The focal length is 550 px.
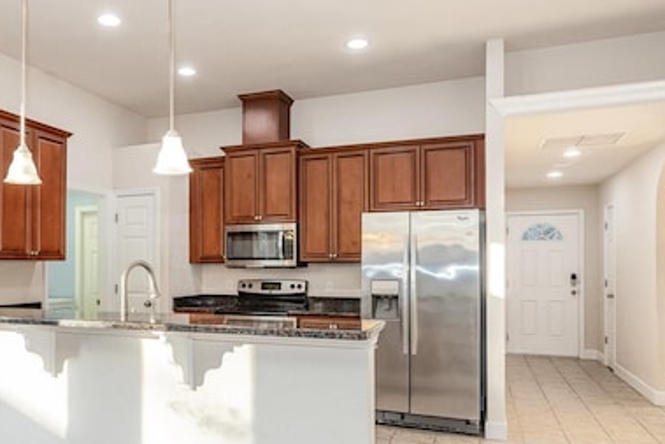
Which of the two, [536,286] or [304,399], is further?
[536,286]

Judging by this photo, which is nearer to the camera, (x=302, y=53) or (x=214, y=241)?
(x=302, y=53)

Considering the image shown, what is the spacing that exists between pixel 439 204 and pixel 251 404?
3149 millimetres

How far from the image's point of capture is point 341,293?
5.50 m

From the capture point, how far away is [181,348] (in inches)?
86.3

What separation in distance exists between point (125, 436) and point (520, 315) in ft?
23.5

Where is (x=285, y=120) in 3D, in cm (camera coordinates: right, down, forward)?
(-50, -101, 566)

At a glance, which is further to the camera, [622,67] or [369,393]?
[622,67]

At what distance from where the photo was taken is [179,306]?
5.51 m

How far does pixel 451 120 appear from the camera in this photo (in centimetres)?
540

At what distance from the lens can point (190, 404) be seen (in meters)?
2.25

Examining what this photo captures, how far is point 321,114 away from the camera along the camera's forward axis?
573cm

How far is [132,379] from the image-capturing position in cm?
233

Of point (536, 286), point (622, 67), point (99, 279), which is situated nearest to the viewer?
point (622, 67)

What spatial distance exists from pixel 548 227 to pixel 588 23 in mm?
4488

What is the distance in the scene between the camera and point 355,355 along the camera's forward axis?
207cm

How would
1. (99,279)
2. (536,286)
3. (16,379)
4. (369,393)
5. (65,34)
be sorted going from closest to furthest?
1. (369,393)
2. (16,379)
3. (65,34)
4. (99,279)
5. (536,286)

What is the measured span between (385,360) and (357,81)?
2.55 metres

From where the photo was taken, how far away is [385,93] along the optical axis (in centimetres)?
559

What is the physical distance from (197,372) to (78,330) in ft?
2.03

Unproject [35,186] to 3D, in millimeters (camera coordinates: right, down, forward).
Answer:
(-2221, -266, 3911)

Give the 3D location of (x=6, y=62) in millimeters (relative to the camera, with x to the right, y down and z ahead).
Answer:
(-2639, -1293, 4261)

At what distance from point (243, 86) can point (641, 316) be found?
15.4 ft
